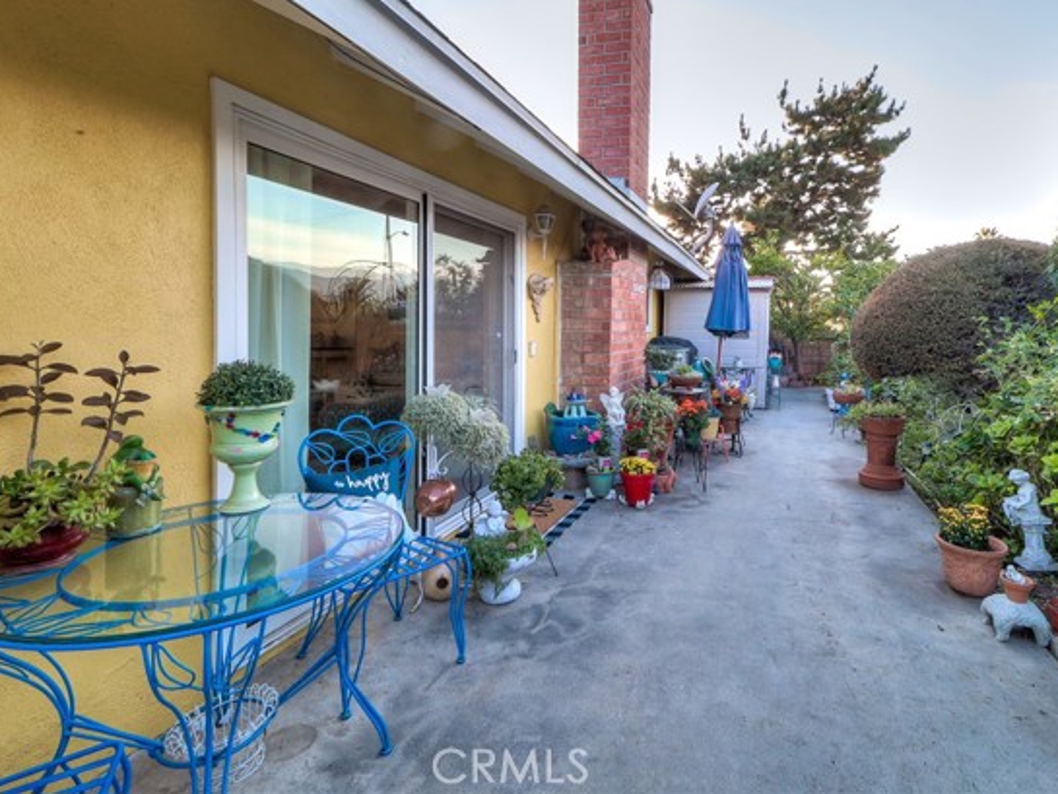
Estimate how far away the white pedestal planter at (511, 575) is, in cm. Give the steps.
Edge pixels: (485, 603), (538, 553)
True span ≈ 39.2 cm
Span in pixels = √((538 - 485)² + (603 - 553)²) = 73 px
Focal length ≈ 550 px
Depth = focal length × true span / span in pixels = 550 × 39.2 / 73 = 295.3 cm
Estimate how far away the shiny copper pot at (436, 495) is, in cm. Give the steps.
Edge pixels: (415, 496), (456, 496)
True span ≈ 21.8 cm
Span in pixels = 456 - 415 = 41 px
Depth = focal length × true span / span in pixels = 550 × 21.8 / 41 = 292.4 cm
